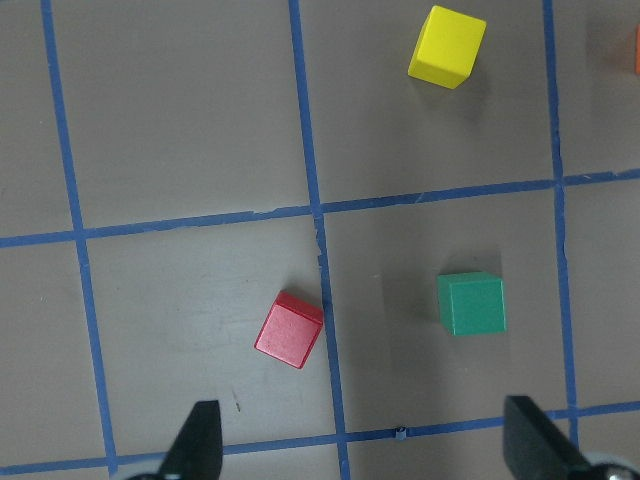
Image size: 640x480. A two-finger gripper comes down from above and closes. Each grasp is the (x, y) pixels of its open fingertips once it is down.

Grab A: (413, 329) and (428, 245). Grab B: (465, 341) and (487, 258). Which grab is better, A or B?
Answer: B

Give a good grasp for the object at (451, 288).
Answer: [[426, 297], [507, 286]]

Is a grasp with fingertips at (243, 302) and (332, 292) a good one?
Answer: No

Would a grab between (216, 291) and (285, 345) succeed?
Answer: No

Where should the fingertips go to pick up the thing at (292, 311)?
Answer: [[257, 311], [323, 342]]

